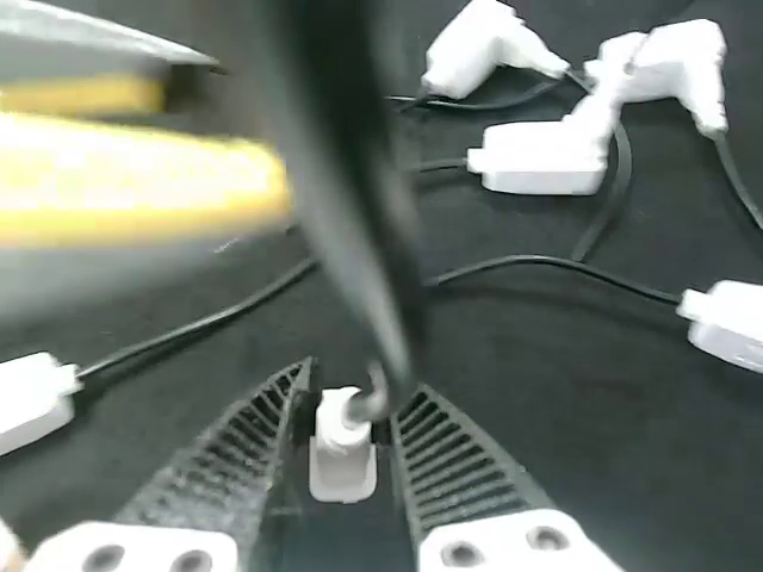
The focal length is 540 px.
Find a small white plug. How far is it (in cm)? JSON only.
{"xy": [343, 451], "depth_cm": 11.7}
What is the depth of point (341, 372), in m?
0.21
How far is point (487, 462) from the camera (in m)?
0.09
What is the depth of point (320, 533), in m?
0.19
